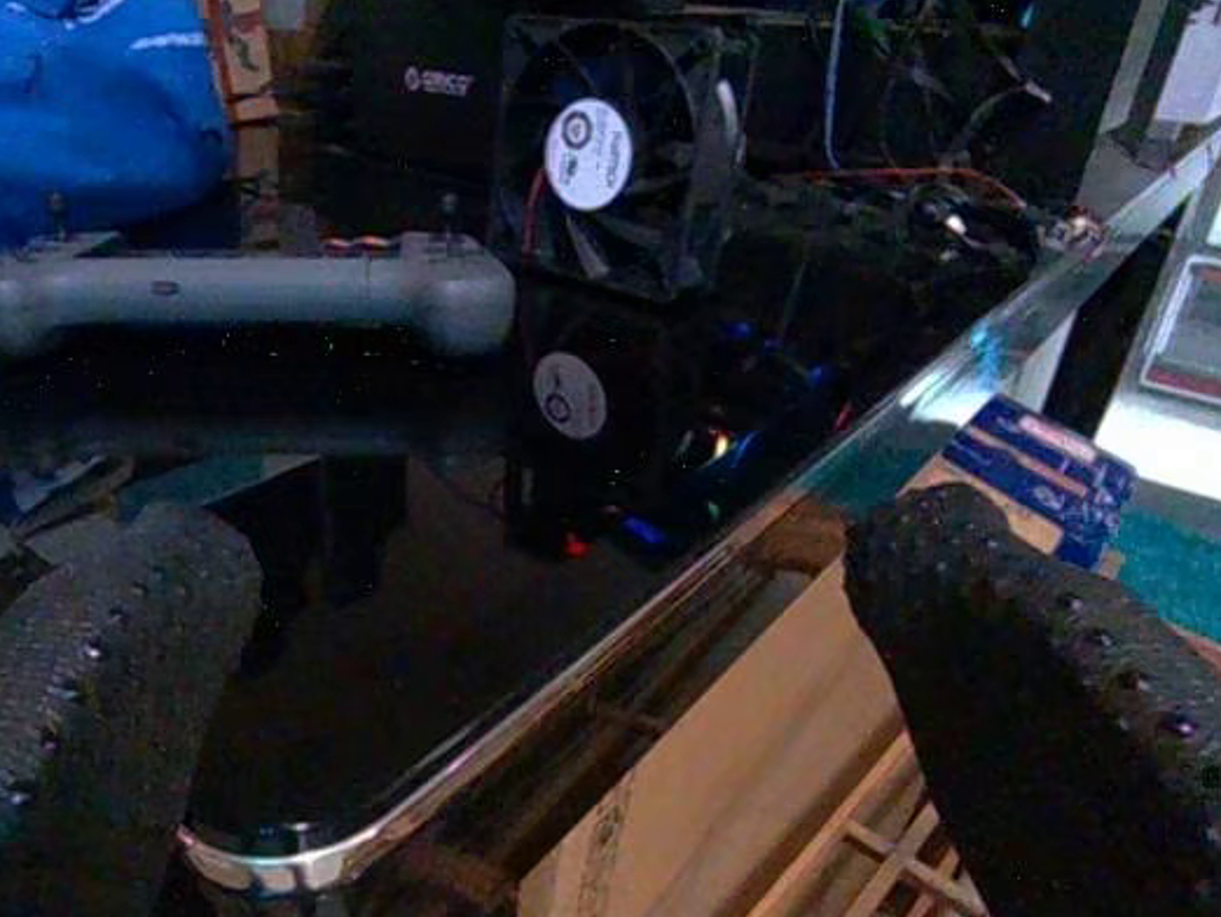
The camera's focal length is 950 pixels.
- how wide would u say the black computer fan is
Use a full sentence.
- The breadth of the black computer fan is about 11.2 cm.
- Looking at this photo, what's the depth of the black computer fan? Use a full sentence.
- The distance from the camera to the black computer fan comes out to 42.1 cm.
